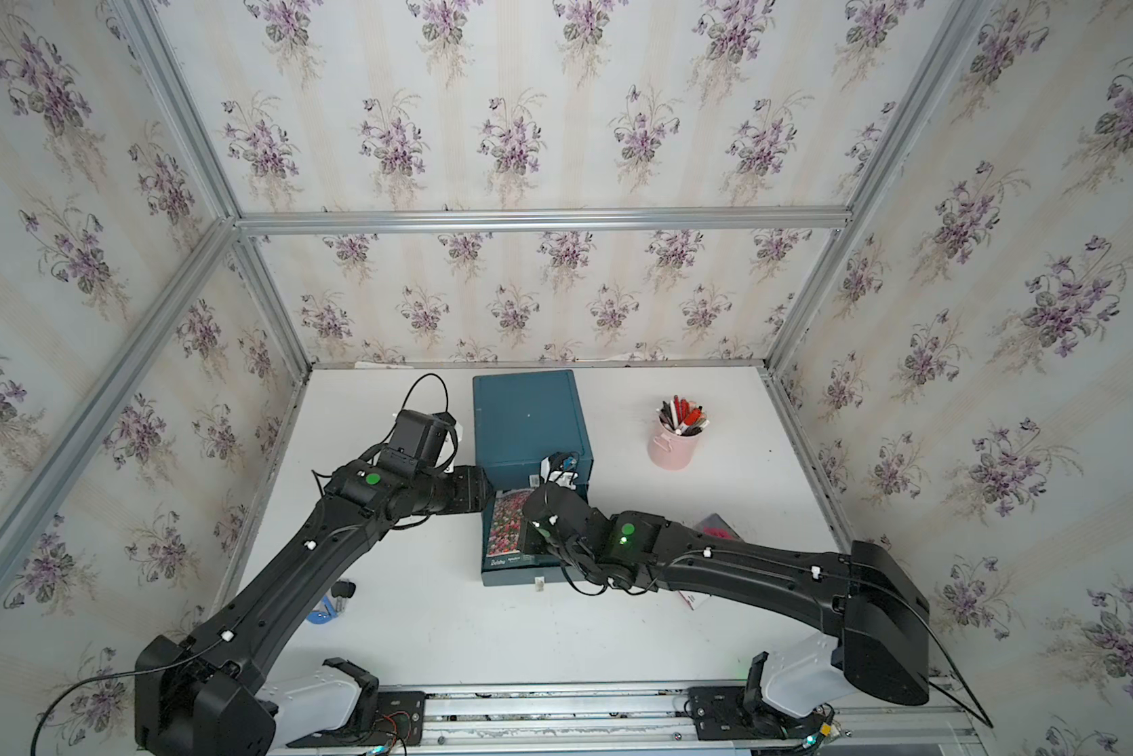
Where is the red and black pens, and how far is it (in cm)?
(676, 414), 100.1 cm
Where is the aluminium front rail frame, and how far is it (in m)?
(561, 738), 0.736 m
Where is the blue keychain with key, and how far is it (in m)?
(342, 591), 0.843 m
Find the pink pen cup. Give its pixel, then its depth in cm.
(670, 450), 97.3 cm
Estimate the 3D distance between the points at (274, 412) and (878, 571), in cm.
114.2
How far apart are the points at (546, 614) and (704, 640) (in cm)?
26.3
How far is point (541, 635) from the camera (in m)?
0.83
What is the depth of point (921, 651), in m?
0.44
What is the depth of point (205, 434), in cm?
90.4
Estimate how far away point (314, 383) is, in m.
1.19
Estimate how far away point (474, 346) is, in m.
1.23
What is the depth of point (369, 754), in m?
0.71
